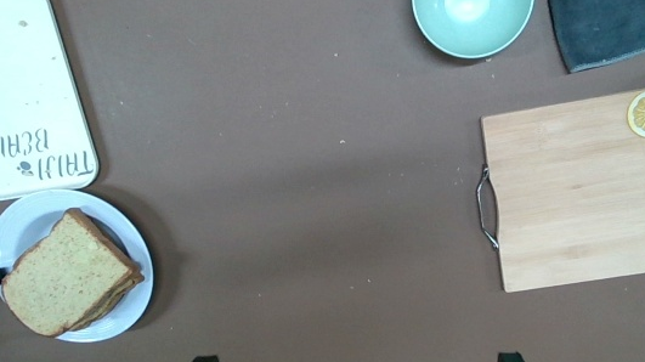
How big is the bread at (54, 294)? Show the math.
Real size ≈ 14.7 cm
Opposite edges: (25, 324), (109, 240)
Size in pixels = √((109 − 25)² + (324 − 240)²) = 119 px
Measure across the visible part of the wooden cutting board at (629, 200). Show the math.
Real size ≈ 23.6 cm
Opposite edges: (615, 94), (639, 272)
Size in pixels = √((639 − 615)² + (272 − 94)²) = 180 px
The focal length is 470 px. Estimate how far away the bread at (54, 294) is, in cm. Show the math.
Depth = focal length × real size ÷ size in pixels = 470 × 14.7 ÷ 119 = 58.1 cm
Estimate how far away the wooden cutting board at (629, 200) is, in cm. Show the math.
Depth = focal length × real size ÷ size in pixels = 470 × 23.6 ÷ 180 = 61.6 cm
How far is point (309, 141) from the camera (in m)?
0.611
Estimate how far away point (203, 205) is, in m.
0.638
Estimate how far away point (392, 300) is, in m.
0.653
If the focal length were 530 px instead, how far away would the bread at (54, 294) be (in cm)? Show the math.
Depth = focal length × real size ÷ size in pixels = 530 × 14.7 ÷ 119 = 65.5 cm
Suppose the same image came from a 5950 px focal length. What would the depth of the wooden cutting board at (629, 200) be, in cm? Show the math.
Depth = focal length × real size ÷ size in pixels = 5950 × 23.6 ÷ 180 = 780.1 cm
